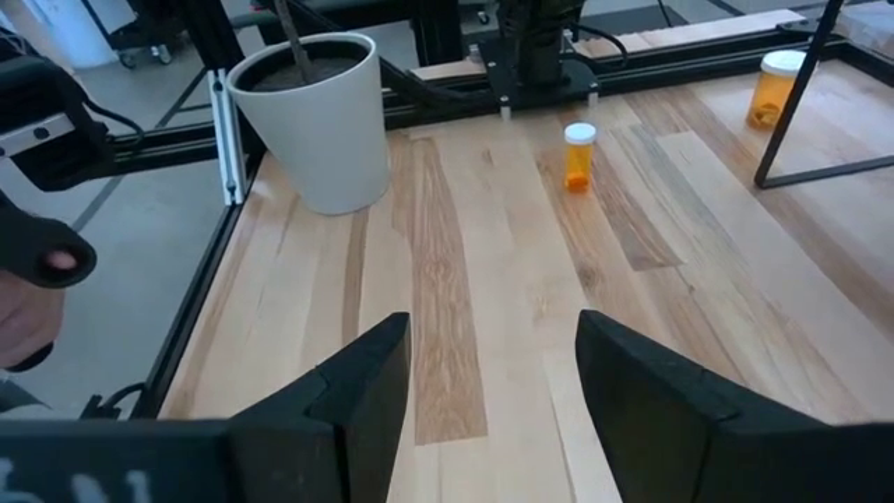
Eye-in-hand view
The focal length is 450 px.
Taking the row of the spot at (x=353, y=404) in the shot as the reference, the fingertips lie above it.
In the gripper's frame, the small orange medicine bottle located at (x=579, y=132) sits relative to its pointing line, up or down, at 0.015 meters up.
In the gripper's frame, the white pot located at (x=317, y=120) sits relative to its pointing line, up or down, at 0.027 meters up.
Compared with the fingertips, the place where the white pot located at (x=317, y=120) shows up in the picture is higher.
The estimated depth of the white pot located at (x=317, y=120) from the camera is 0.384 meters.
